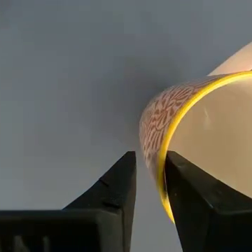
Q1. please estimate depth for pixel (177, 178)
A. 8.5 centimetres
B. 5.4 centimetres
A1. A

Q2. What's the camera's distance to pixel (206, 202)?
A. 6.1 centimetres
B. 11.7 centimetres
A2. A

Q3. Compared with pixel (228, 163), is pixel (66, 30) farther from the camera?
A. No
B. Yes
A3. B

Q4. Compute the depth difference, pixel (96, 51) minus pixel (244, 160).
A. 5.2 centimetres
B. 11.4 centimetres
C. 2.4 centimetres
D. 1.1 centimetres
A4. A

